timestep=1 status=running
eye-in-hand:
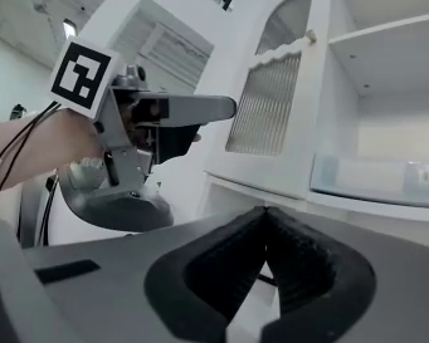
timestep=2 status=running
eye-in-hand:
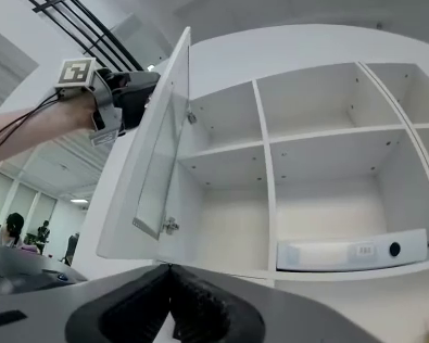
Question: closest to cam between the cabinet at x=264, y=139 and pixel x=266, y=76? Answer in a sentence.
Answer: That's the cabinet at x=264, y=139.

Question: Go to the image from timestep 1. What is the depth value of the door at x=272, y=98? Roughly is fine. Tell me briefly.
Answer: Roughly 38 centimetres.

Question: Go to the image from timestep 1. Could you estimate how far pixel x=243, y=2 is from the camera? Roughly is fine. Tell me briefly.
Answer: 139 centimetres.

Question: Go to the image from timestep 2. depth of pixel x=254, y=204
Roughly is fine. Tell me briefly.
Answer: Around 60 centimetres.

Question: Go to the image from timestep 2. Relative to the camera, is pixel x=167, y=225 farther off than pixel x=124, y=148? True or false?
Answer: False

